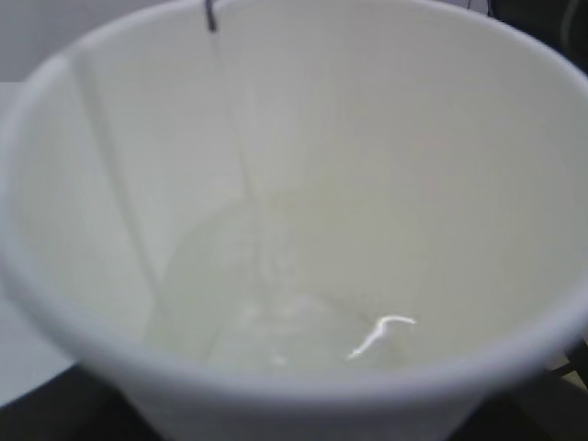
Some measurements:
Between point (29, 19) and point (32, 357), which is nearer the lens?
point (32, 357)

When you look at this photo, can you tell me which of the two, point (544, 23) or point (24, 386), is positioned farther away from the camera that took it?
point (544, 23)

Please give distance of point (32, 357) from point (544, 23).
36.6 cm

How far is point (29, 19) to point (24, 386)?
48.8 cm

